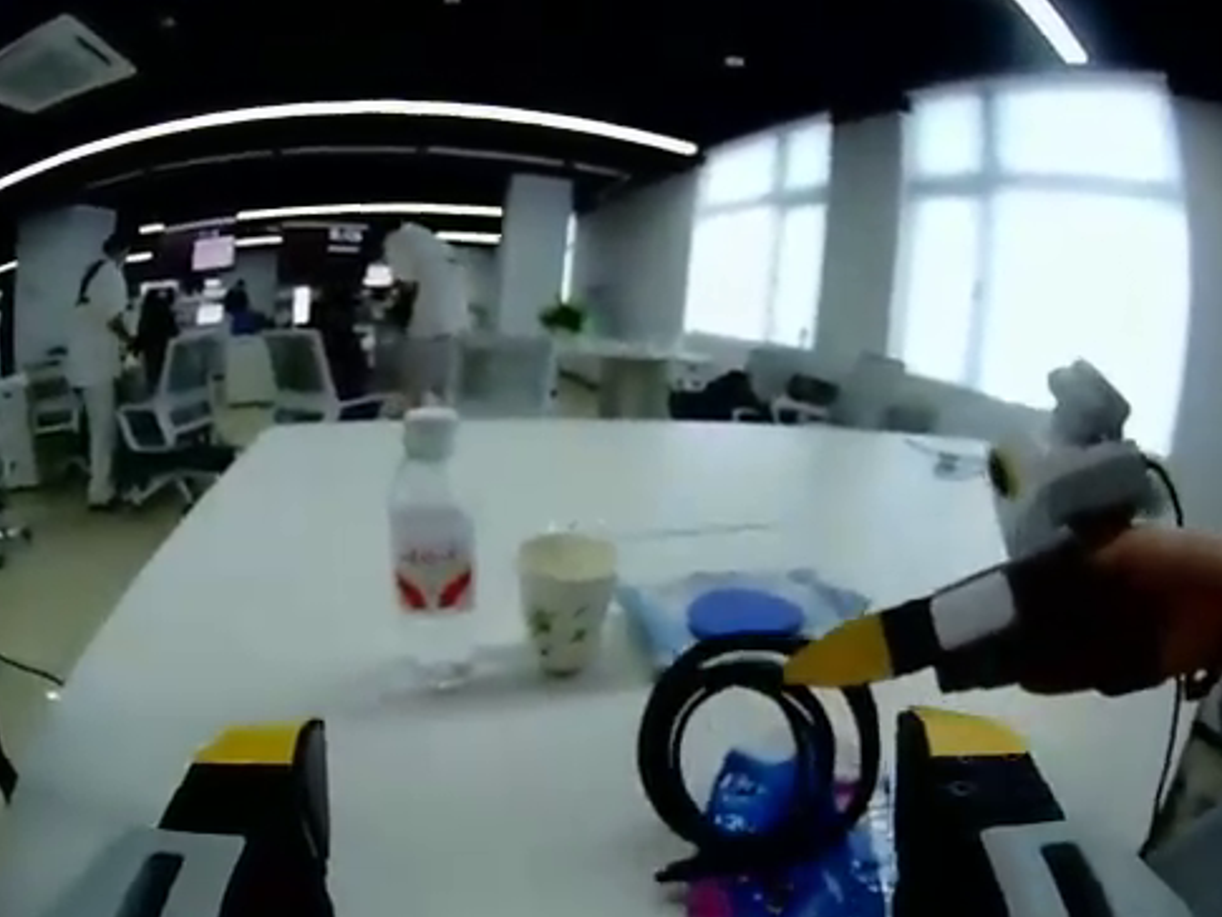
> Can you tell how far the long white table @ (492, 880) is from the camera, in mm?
198 mm.
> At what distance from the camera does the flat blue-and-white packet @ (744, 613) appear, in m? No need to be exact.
0.43 m.
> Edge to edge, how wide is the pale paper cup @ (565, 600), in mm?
55 mm.
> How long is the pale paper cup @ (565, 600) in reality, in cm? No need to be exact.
10 cm.
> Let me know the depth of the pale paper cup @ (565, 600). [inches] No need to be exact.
13 in.
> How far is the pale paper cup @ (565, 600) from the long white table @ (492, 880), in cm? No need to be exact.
18 cm.
